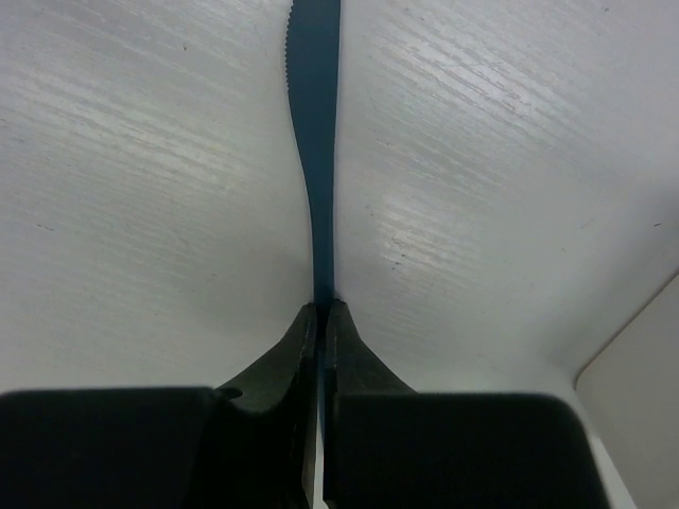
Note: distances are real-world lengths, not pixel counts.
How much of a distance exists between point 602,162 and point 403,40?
0.236 feet

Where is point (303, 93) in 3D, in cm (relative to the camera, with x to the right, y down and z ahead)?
(-1.0, -4.5, 11.4)

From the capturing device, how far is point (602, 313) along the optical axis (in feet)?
0.506

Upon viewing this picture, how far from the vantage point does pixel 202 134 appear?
0.119 m

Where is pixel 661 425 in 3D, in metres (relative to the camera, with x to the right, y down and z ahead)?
(0.104, 0.055, 0.135)

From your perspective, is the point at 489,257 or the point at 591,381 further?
the point at 591,381

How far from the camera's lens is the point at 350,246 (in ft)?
0.452

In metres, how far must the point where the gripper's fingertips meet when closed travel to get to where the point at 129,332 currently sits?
0.071

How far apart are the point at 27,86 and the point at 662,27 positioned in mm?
171

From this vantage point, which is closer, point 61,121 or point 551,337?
point 61,121

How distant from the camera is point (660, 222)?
0.138 m

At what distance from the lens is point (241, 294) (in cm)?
14.4

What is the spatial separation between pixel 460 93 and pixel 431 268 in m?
0.056

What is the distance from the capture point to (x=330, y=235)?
0.135 m

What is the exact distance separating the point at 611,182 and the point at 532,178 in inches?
1.03

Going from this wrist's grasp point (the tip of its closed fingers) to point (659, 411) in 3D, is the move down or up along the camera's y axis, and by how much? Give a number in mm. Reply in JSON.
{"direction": "down", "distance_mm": 32}

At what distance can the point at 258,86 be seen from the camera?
0.374ft

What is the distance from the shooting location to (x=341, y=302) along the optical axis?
0.143m

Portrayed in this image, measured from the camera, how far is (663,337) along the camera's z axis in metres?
0.145

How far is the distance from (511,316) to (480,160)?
0.201 feet

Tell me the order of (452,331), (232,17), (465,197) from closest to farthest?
1. (232,17)
2. (465,197)
3. (452,331)

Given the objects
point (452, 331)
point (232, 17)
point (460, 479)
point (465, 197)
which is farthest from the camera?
point (452, 331)

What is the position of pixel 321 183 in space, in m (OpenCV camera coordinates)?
(-0.006, -0.022, 0.126)

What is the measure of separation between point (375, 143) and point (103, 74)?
7.6 centimetres

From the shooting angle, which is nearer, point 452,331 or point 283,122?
point 283,122

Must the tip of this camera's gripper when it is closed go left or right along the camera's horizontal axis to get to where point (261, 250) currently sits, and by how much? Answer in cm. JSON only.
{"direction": "left", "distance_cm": 2.1}

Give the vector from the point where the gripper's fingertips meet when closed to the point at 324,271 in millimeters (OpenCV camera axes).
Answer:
(-1, -14, -9)
